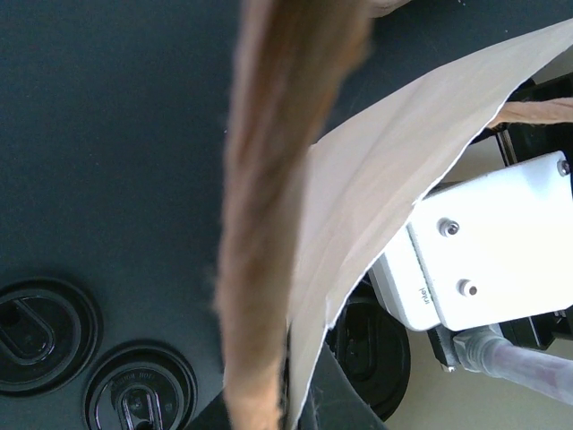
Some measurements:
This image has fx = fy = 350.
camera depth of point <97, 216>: 297 mm.
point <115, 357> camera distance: 284 mm.
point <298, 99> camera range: 342 mm.
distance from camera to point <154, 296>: 301 mm.
